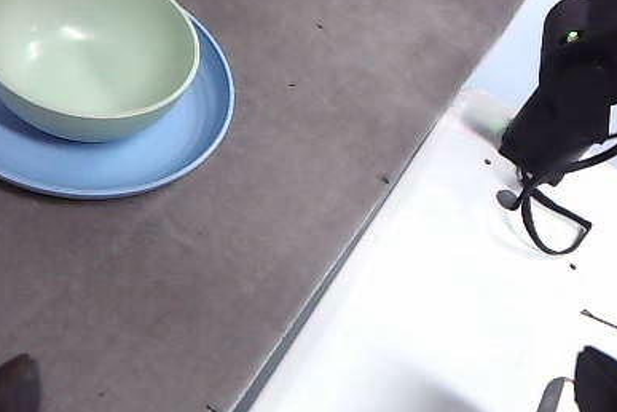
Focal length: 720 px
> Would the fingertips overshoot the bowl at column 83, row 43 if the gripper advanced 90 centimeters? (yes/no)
Yes
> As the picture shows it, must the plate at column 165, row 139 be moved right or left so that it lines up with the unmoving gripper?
right
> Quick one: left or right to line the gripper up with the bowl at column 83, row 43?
left
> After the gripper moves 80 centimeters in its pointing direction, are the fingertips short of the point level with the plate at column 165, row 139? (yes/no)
No
